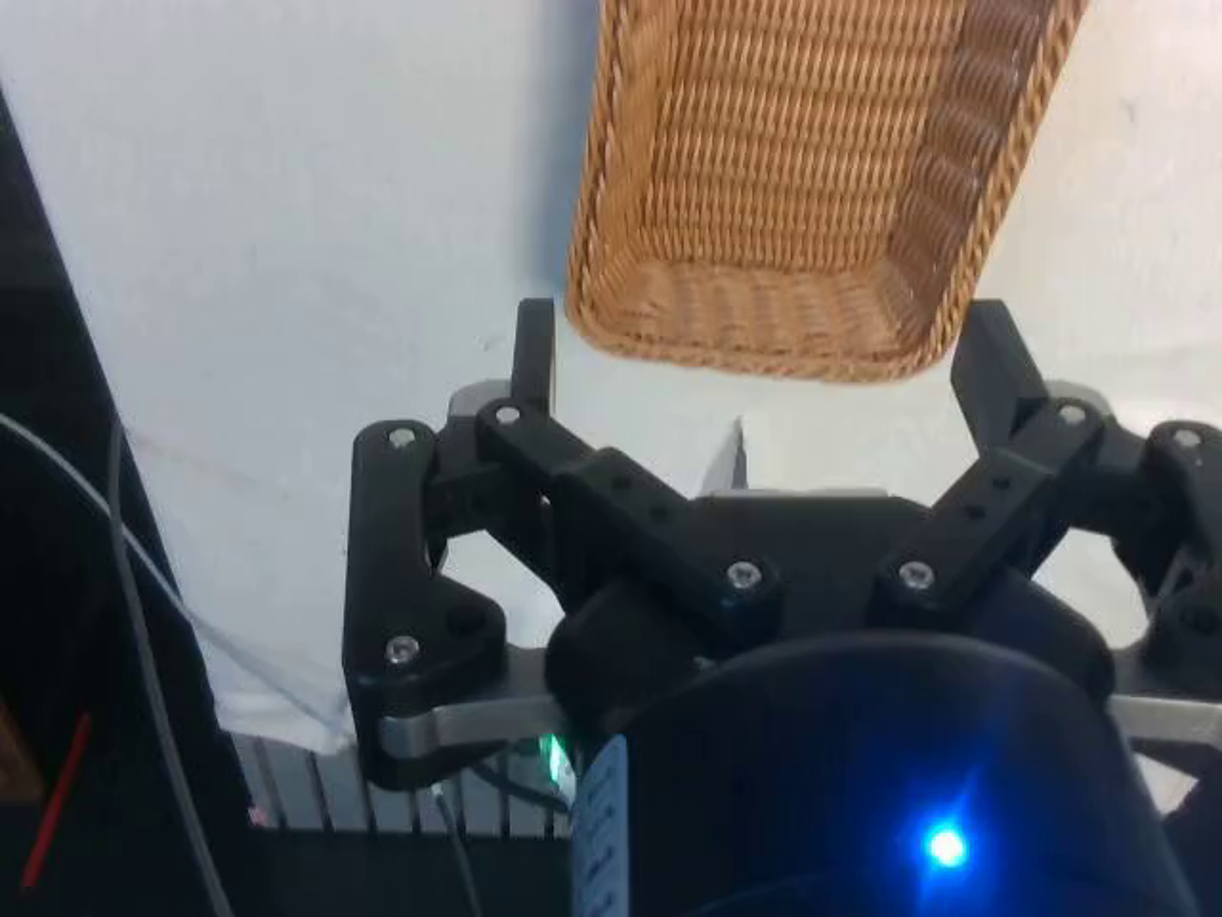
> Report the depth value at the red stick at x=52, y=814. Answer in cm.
Around 133.3 centimeters.
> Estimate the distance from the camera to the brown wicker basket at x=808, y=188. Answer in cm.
Approximately 57.4 centimeters.
